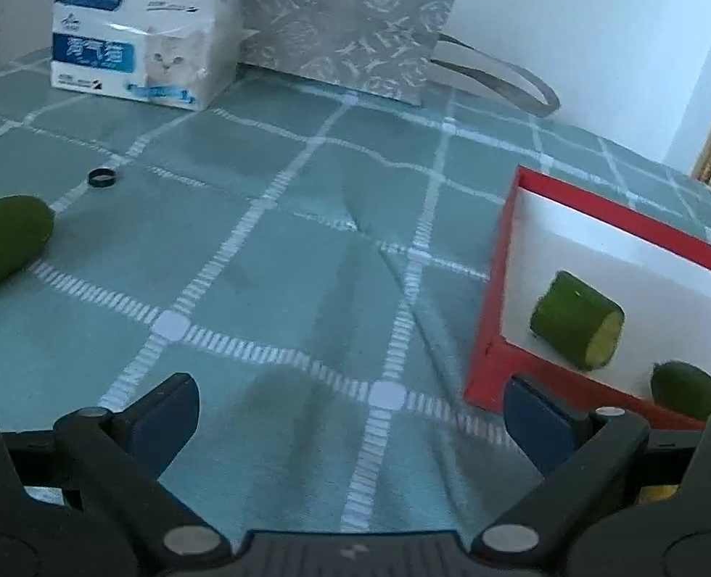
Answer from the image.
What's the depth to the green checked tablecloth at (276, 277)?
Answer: Estimated at 24.4 centimeters.
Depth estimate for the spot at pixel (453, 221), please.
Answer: Roughly 32.9 centimeters.
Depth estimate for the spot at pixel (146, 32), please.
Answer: It's roughly 32.8 centimeters from the lens.
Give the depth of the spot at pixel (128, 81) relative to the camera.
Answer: Its depth is about 35.1 centimeters.
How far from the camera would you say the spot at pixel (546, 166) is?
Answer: It's roughly 44.5 centimeters from the lens.
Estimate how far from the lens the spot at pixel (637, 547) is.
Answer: 5.6 centimeters from the camera.
